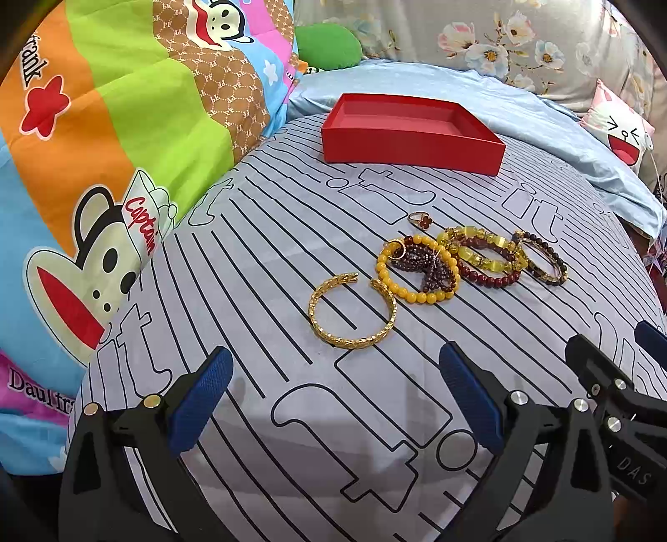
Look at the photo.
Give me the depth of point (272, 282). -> 19.6cm
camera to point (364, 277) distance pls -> 19.4cm
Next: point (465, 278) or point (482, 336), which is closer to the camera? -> point (482, 336)
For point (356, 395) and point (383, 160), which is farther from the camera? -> point (383, 160)
